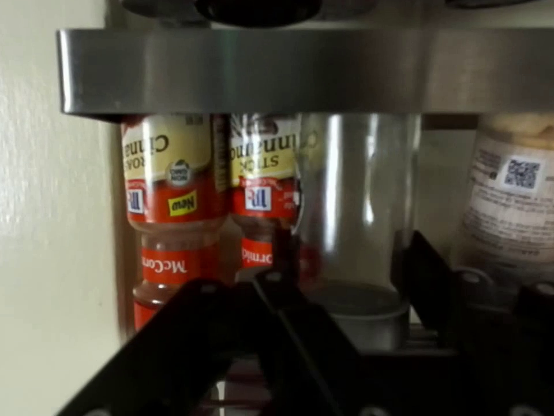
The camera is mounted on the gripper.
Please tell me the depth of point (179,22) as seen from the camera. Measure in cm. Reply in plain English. The depth at point (179,22) is 18.0 cm.
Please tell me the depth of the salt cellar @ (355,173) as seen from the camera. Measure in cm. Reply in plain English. The depth at the salt cellar @ (355,173) is 14.4 cm.
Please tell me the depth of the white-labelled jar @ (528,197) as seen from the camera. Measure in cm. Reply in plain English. The depth at the white-labelled jar @ (528,197) is 16.0 cm.
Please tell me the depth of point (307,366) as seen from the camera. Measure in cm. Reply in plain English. The depth at point (307,366) is 8.3 cm.
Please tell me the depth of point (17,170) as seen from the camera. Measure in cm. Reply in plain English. The depth at point (17,170) is 19.4 cm.
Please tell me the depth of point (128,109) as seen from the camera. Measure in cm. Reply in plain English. The depth at point (128,109) is 12.7 cm.
